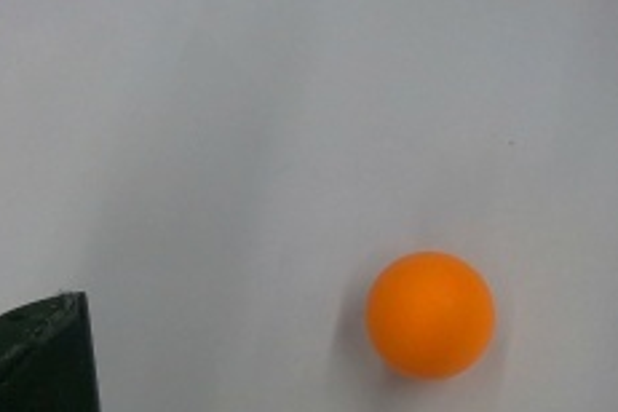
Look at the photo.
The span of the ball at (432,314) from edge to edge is 3.9 centimeters.
